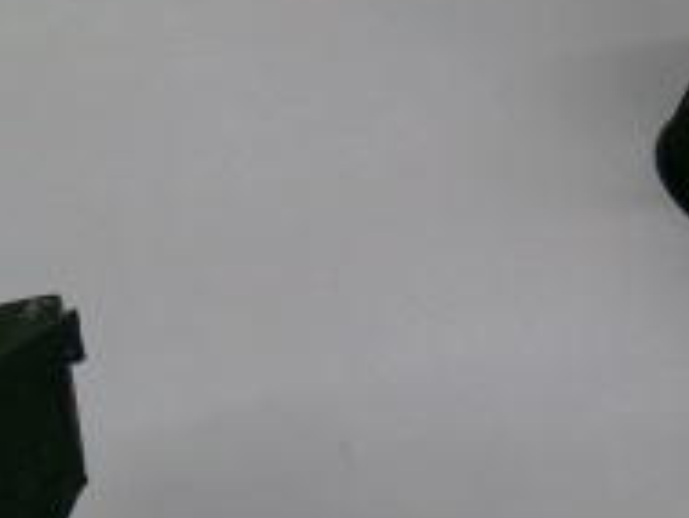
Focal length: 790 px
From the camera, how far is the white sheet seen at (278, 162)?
10.0 in

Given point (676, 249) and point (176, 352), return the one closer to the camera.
point (176, 352)

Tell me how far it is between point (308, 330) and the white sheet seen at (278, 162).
2.6 in

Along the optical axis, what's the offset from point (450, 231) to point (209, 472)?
-2.5 in

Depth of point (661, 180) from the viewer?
10.8 in

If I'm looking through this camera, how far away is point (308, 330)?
8.3 in

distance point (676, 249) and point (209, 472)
6.5 in

